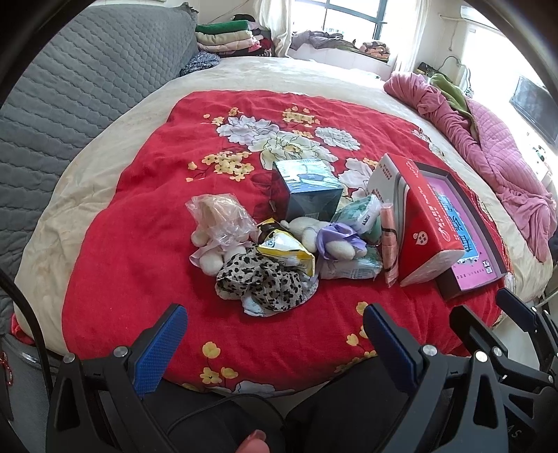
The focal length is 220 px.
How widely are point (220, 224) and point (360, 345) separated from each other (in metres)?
0.198

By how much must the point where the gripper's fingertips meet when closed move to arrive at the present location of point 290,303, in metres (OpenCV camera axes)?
(0.013, 0.023, 0.071)

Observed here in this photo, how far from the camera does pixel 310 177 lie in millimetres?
262

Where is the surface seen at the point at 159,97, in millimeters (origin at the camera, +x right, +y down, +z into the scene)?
(-451, -560, 584)

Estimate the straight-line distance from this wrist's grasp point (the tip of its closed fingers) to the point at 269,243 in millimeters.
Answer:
80

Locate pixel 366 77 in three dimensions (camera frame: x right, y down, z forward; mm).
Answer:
(694, -1286, 1178)

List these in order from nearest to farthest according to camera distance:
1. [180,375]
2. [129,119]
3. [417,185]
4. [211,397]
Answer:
[180,375]
[211,397]
[417,185]
[129,119]

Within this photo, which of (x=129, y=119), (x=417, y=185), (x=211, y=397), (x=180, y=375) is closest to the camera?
(x=180, y=375)

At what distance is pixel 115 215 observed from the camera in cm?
25.6

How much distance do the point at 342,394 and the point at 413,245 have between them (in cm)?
19.4

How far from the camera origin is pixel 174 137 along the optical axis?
38.1 cm

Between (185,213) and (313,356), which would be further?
(185,213)

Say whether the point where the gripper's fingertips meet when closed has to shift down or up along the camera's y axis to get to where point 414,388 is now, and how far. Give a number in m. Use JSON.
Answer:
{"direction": "down", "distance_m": 0.018}

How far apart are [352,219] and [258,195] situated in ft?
0.504

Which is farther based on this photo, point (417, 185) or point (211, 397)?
point (417, 185)

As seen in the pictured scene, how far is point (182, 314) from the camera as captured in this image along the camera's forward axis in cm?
10.5

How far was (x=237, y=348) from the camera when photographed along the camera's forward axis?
0.195m

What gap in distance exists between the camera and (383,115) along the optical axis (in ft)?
1.936

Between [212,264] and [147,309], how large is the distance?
97mm

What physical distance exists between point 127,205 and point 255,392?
316 mm

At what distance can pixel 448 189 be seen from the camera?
40.0 cm

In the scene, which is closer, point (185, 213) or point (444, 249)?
point (444, 249)

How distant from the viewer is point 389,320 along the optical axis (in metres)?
0.089

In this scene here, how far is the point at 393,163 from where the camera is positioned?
0.863ft

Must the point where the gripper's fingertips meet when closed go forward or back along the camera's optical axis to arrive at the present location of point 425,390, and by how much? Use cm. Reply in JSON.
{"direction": "back", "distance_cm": 8.7}

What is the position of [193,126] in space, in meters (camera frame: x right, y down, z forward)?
(-0.195, -0.274, 0.420)

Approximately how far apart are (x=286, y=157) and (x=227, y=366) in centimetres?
34.2
